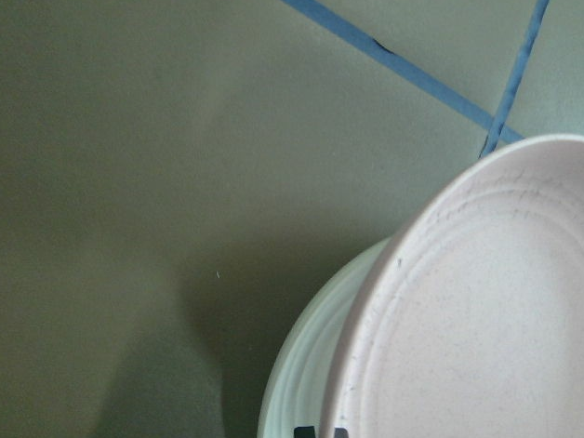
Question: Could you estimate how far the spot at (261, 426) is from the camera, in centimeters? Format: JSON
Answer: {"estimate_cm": 22.7}

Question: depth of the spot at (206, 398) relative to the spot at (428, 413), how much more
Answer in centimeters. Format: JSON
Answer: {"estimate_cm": 3.5}

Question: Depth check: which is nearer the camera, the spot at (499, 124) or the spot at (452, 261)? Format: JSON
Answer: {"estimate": "spot at (452, 261)"}

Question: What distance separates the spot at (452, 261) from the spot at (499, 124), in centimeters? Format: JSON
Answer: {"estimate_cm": 13.0}

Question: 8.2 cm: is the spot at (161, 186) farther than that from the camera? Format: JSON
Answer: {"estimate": true}

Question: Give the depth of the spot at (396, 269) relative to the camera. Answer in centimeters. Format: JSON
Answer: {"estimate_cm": 17.7}

